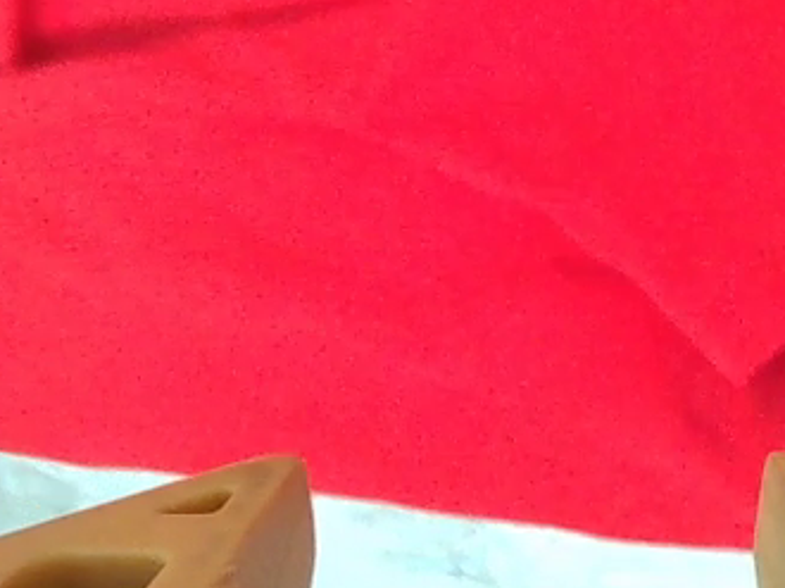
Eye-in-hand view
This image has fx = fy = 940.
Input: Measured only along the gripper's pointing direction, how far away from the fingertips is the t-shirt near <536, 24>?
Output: 109 millimeters
